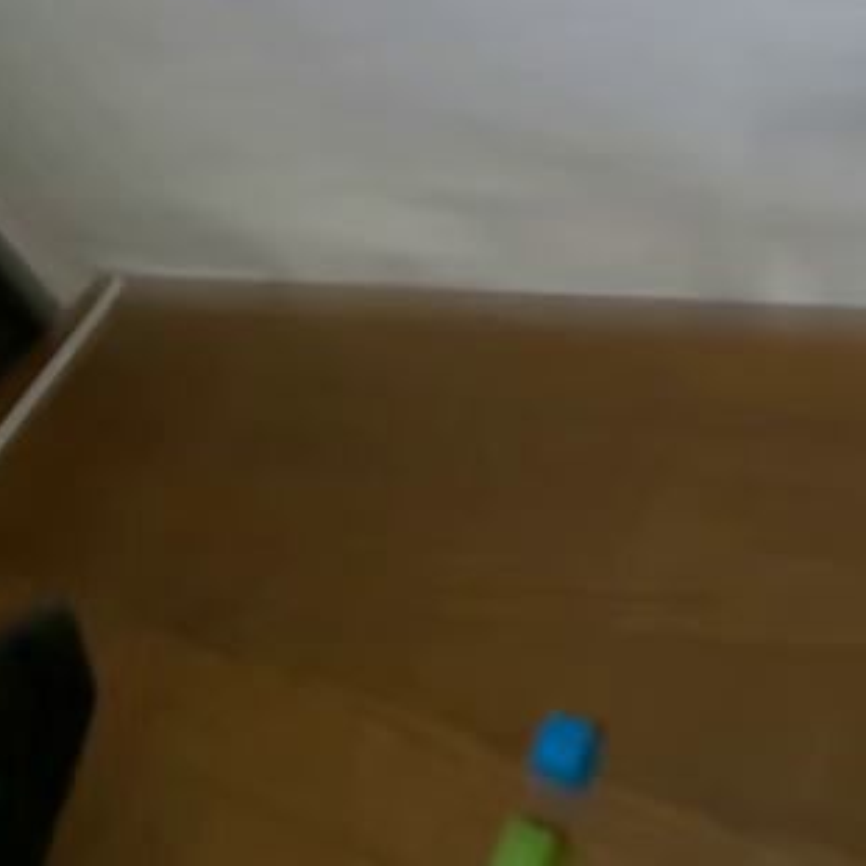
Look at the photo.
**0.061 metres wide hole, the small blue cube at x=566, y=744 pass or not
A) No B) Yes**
B)

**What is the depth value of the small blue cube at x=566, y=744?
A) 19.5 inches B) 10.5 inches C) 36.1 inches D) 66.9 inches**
A)

